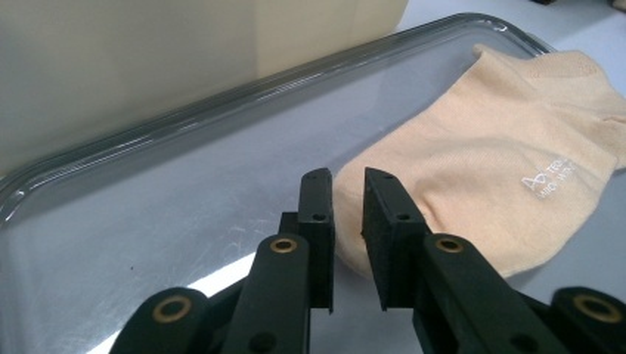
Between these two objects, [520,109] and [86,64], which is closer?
[86,64]

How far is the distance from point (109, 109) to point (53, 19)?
1.56 inches

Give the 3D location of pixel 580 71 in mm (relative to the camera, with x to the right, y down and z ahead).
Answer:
(149, -59, 177)

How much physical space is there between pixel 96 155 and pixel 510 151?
0.555 ft

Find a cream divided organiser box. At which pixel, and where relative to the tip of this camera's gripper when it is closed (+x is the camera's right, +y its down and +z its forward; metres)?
[148, 59], offset (-0.072, -0.052, 0.008)

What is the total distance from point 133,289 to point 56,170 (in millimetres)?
62

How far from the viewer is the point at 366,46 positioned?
0.615 feet

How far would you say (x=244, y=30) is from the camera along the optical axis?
135mm

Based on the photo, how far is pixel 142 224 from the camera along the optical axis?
4.84 inches

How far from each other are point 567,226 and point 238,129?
0.136m

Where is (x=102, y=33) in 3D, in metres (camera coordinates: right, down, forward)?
(-0.070, -0.048, 0.105)

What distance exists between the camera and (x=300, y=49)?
163 mm

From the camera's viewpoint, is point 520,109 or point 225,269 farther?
point 520,109

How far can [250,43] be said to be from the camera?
142mm

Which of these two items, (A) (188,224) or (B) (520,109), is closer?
(A) (188,224)

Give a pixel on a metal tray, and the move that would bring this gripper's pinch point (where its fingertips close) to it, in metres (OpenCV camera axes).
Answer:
[183,117], offset (-0.070, -0.035, 0.035)

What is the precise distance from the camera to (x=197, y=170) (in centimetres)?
13.8

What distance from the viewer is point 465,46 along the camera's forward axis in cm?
20.1

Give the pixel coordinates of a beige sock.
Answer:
(487, 148)

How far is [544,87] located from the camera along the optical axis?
17.0 cm
